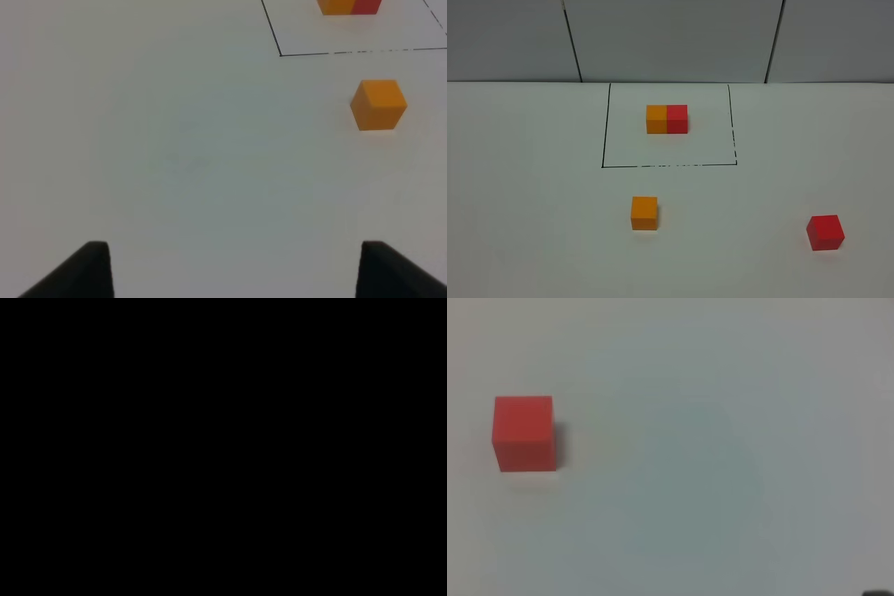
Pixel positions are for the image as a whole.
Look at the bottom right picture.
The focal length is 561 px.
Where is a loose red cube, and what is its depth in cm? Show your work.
Position in the image: (523, 433)
Edge pixels: (524, 396), (524, 471)
Size in the image = 471 - 396 = 75 px
Physical size ≈ 5.5 cm
Distance from the camera = focal length * physical size / size in the image = 561 * 5.5 / 75 = 41.1 cm
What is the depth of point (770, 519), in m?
0.411
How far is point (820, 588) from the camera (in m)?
0.383
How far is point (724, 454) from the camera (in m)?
0.440
